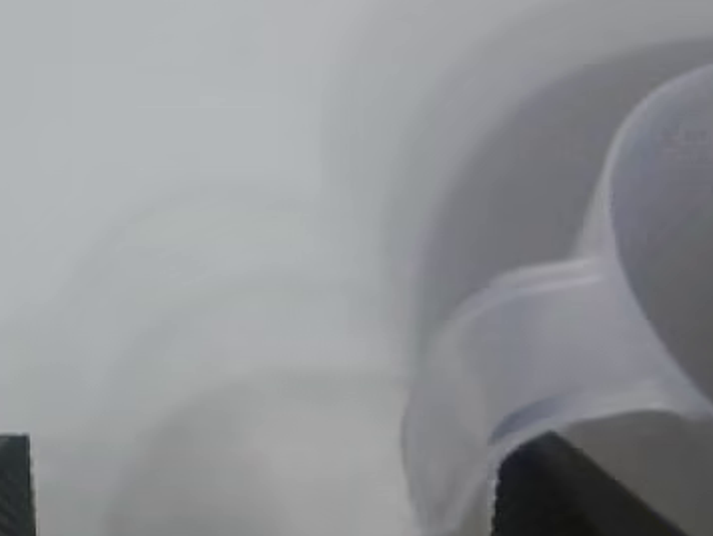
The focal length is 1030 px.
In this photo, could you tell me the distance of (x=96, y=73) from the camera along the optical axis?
239 millimetres

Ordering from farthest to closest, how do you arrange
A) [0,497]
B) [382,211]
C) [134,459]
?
[382,211] → [134,459] → [0,497]

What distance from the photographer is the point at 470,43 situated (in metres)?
0.266

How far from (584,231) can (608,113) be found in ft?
0.141

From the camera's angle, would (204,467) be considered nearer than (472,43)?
Yes

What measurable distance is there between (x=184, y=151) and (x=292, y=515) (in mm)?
89

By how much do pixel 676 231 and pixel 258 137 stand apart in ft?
0.302

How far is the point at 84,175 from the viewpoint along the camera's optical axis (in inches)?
8.59

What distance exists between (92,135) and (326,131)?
0.053m

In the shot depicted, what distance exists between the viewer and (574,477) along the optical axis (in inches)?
4.25

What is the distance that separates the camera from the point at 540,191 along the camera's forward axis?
0.236 m

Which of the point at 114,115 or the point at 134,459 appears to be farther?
the point at 114,115

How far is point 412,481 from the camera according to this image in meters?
0.185

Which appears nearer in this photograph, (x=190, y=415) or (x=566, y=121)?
(x=190, y=415)

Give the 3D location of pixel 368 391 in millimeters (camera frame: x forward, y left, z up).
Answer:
(195, -2, -23)

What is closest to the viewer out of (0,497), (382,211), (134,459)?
(0,497)

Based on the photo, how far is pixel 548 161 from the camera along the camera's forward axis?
0.243m

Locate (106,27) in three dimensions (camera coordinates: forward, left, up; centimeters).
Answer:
(25.0, 6.1, 5.9)

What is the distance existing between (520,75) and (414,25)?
0.030 m

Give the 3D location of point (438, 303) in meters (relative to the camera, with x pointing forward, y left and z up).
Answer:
(0.212, -0.016, -0.007)

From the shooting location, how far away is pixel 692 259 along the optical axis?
22.4 cm

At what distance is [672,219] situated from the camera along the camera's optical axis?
0.227 metres

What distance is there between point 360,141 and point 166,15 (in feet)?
0.204
